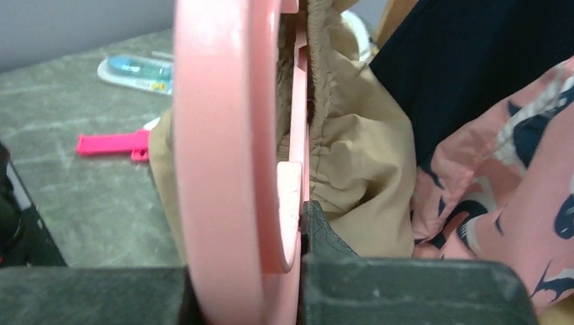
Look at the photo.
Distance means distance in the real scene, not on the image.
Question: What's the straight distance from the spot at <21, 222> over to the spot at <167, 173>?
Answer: They're about 16.0 centimetres apart.

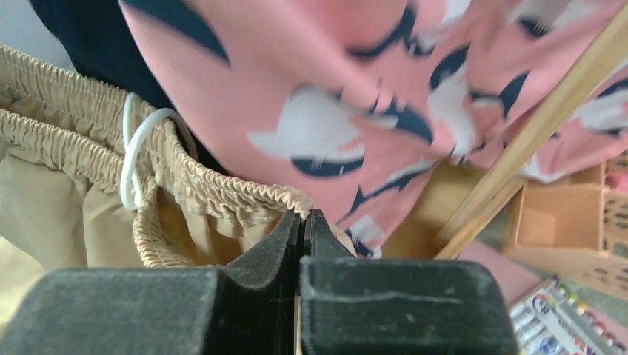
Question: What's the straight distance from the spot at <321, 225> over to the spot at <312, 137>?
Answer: They're about 7.3 centimetres apart.

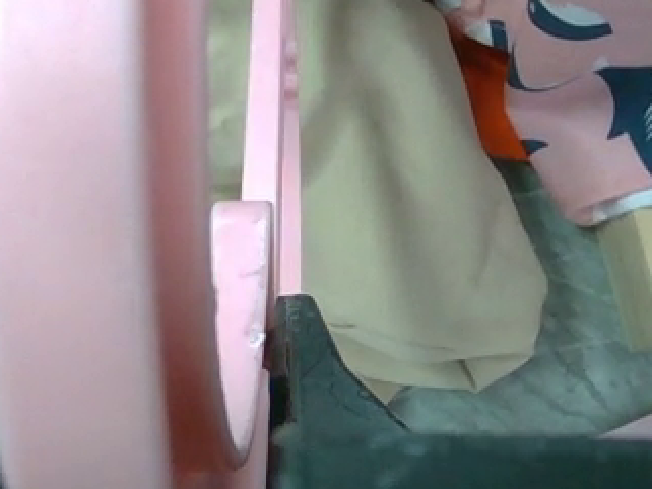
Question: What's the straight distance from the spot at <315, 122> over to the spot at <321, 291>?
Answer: They're about 7.0 centimetres apart.

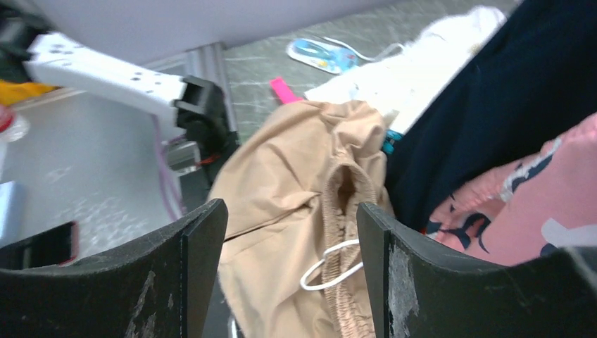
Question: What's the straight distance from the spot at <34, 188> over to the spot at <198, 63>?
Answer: They're about 42.2 centimetres apart.

